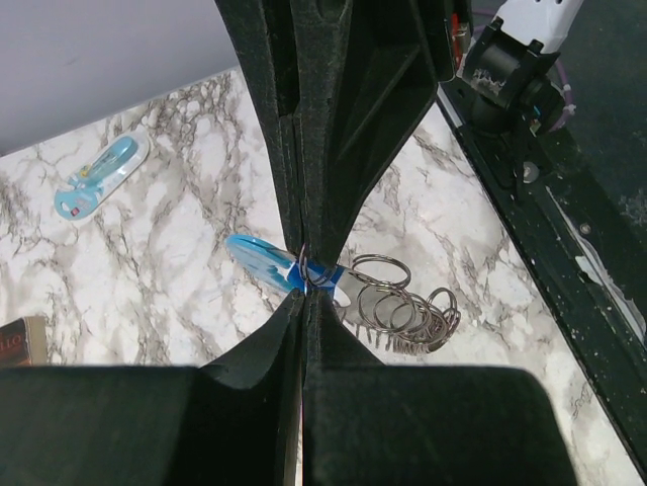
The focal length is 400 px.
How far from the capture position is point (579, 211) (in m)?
0.482

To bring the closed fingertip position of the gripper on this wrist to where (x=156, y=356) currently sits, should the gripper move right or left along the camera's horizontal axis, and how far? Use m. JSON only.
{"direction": "left", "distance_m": 0.207}

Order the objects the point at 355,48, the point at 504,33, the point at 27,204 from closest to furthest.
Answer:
the point at 355,48 → the point at 504,33 → the point at 27,204

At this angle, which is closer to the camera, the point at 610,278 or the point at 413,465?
the point at 413,465

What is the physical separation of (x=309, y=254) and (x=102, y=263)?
1.688 ft

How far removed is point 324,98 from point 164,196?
520 millimetres

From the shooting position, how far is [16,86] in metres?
0.593

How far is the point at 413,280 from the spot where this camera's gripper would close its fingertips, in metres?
0.353

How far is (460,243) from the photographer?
0.491 m

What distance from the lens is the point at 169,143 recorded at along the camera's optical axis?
603 mm

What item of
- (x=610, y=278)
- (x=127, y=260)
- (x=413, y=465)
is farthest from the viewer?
(x=127, y=260)

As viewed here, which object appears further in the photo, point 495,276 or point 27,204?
point 27,204

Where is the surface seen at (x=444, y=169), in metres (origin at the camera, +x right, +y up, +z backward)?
(0.156, 0.105, -0.527)

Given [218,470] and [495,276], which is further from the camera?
[495,276]

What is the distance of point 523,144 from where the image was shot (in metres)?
0.506

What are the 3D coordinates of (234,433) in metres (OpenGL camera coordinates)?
(-0.011, -0.021, -0.045)

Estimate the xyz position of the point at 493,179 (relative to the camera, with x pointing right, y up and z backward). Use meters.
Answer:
(0.216, 0.089, -0.511)

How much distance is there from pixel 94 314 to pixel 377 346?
37.6 cm

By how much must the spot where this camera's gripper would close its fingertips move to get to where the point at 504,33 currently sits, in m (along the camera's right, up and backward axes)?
(0.187, 0.235, -0.248)

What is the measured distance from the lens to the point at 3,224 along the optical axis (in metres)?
0.595

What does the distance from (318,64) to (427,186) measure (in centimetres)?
43.9

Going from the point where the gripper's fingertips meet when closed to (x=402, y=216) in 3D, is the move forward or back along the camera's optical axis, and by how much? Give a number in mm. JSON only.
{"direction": "forward", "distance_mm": 364}

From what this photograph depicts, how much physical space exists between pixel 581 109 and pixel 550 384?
0.362 meters

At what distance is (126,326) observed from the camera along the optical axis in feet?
1.684

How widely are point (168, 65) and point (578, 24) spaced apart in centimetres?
62.9

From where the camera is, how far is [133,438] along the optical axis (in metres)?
0.030

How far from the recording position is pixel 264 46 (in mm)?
112
